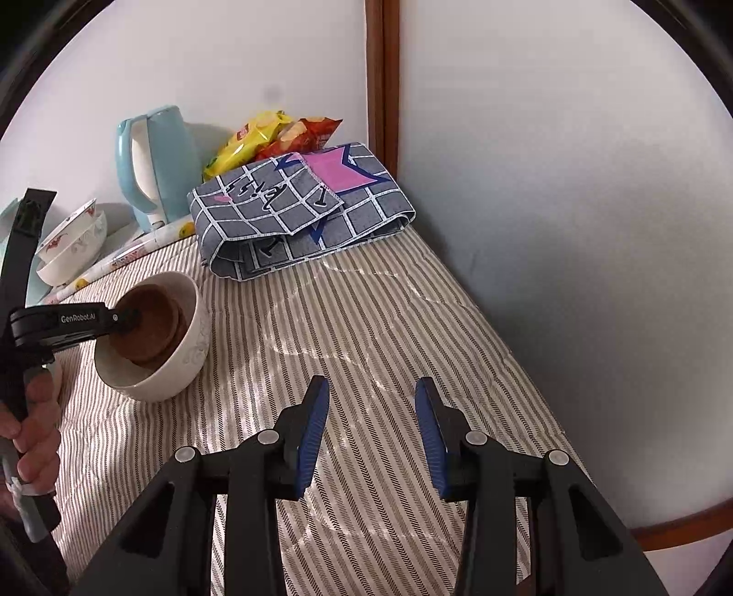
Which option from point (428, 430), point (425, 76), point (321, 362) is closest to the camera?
point (428, 430)

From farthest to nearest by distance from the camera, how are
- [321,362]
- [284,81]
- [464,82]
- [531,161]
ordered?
[284,81] > [464,82] > [531,161] > [321,362]

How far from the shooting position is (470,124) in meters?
0.313

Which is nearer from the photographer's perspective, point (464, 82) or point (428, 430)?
point (428, 430)

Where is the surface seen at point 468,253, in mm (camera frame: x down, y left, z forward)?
(-98, -159, 441)

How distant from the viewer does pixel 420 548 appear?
0.441 feet

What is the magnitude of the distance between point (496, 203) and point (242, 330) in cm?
34.5

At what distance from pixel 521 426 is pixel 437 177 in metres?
0.415

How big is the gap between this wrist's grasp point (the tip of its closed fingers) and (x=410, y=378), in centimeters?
9.4

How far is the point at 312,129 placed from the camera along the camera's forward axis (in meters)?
0.361

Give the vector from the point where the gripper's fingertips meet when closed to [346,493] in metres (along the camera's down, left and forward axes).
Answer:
(0.085, 0.018, 0.032)

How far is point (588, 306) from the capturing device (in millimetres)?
239

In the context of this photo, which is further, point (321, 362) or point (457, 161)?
point (457, 161)

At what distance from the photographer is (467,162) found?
357 millimetres

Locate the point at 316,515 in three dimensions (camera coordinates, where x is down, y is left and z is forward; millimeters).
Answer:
(135, 37, 150)

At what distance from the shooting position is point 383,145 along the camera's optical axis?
541 millimetres

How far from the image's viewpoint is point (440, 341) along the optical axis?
0.241 m

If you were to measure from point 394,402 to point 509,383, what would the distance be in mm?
101

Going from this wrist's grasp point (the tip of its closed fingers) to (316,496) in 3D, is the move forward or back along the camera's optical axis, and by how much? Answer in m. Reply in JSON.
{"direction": "forward", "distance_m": 0.029}

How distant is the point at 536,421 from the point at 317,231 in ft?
0.993

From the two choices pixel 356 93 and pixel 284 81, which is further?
pixel 356 93

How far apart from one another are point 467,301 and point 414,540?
0.728ft

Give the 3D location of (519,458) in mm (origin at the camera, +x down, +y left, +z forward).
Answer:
(45, -45, 70)

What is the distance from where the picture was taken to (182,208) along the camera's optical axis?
355mm

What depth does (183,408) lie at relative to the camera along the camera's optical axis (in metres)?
0.192

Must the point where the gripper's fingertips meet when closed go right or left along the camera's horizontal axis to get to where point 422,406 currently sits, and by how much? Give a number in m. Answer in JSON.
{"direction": "right", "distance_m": 0.018}

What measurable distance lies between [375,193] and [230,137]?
0.361 meters
